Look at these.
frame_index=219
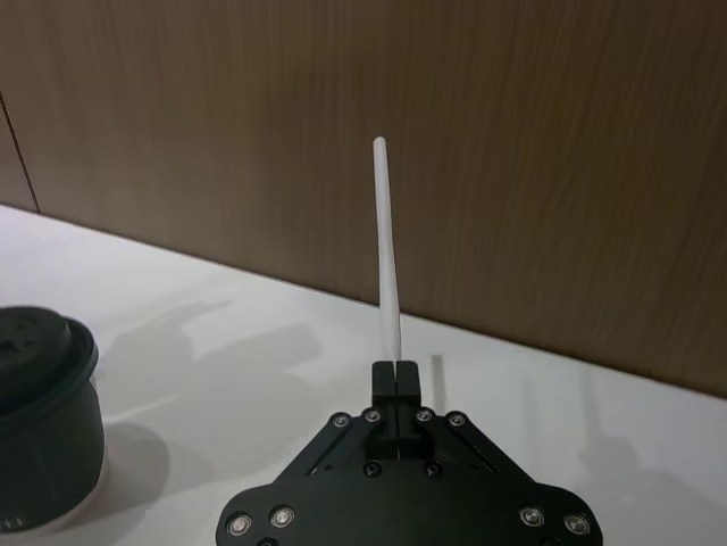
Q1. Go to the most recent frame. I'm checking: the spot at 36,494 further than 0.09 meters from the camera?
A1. Yes.

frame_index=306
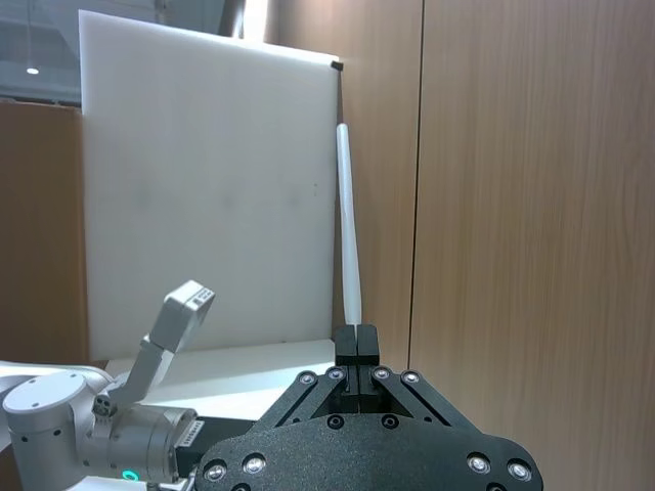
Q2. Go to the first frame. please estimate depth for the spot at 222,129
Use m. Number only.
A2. 0.427

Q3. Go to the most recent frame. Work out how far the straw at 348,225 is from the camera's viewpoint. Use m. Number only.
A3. 0.190

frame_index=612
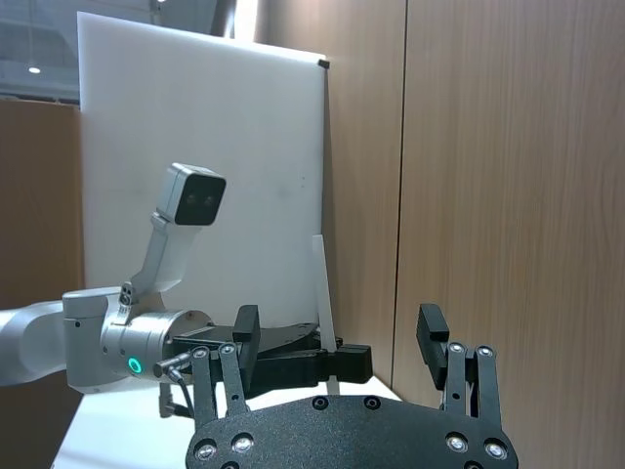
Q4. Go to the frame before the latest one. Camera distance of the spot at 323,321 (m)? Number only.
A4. 1.006

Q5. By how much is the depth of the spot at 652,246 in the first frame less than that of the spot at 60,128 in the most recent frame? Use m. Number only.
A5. 0.417

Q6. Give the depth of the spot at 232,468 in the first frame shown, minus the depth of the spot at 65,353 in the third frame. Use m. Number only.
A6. -0.043

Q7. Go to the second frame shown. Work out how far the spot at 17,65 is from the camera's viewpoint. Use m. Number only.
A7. 2.887

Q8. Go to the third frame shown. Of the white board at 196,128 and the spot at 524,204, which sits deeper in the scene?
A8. white board at 196,128

